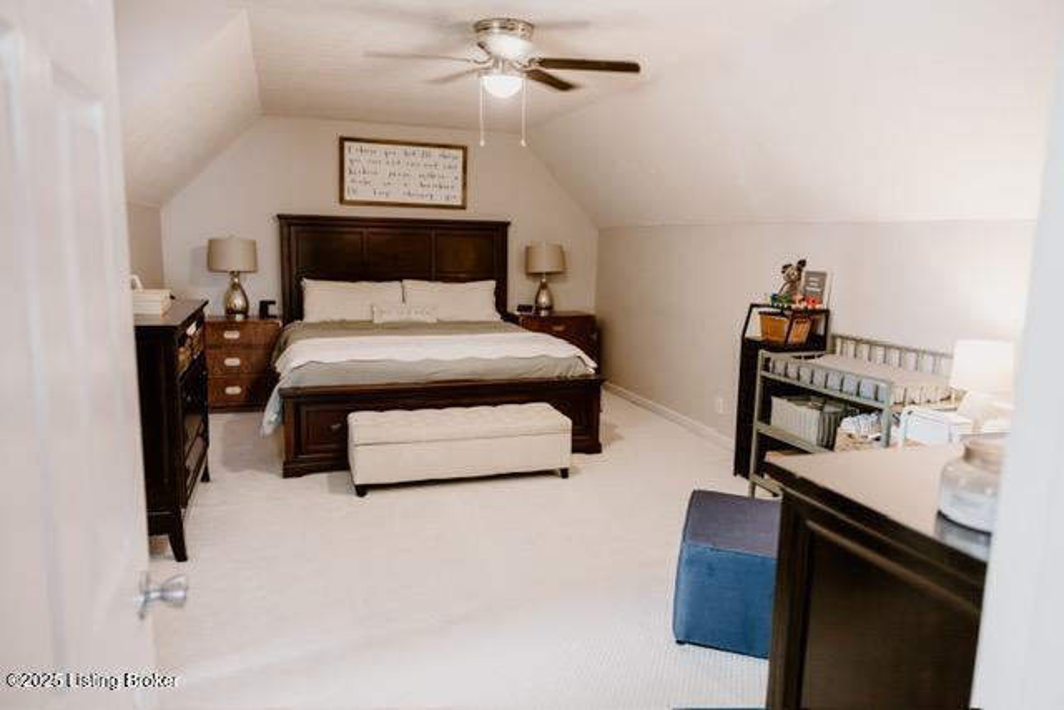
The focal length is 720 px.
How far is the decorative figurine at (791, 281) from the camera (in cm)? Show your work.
Endpoints: (799, 259), (790, 302)
Physical size: about 26.1 cm
Apparent size = sqrt((799 - 790)^2 + (302 - 259)^2) = 44 px
Depth = focal length * physical size / apparent size = 720 * 26.1 / 44 = 427.1 cm
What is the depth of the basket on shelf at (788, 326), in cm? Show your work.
Endpoints: (759, 325), (811, 328)
Physical size: about 29.1 cm
Apparent size = sqrt((811 - 759)^2 + (328 - 325)^2) = 52 px
Depth = focal length * physical size / apparent size = 720 * 29.1 / 52 = 402.9 cm
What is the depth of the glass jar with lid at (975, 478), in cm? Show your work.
Endpoints: (978, 433), (966, 528)
Physical size: about 14.2 cm
Apparent size = sqrt((978 - 966)^2 + (528 - 433)^2) = 96 px
Depth = focal length * physical size / apparent size = 720 * 14.2 / 96 = 106.5 cm
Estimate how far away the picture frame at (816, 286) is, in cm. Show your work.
Endpoints: (818, 270), (818, 307)
Physical size: about 21.1 cm
Apparent size = 307 - 270 = 37 px
Depth = focal length * physical size / apparent size = 720 * 21.1 / 37 = 410.6 cm
